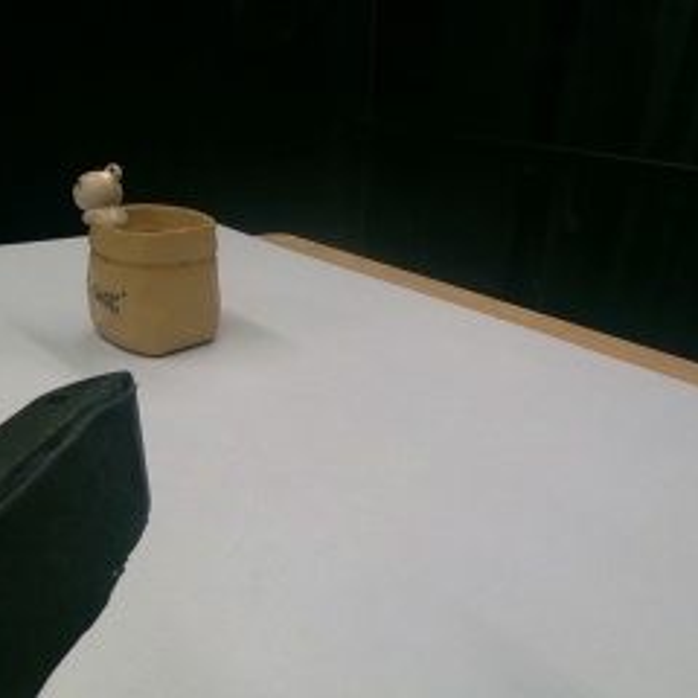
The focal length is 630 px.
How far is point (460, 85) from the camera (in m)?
1.436
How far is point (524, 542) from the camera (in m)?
0.252
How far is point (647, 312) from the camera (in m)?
1.860
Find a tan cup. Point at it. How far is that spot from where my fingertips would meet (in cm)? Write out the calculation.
Where the fingertips would meet: pixel (444, 397), depth ≈ 11.2 cm
Tan cup: pixel (152, 277), depth ≈ 36.1 cm
Forward = object depth − fingertip depth = 36.1 − 11.2 = 24.9 cm
Right of the fingertips ≈ -14.7 cm
Down from the fingertips ≈ -5.0 cm
Straight-line distance = √(forward² + right² + down²) = √(24.9² + (-14.7)² + (-5.0)²) = 29.3 cm
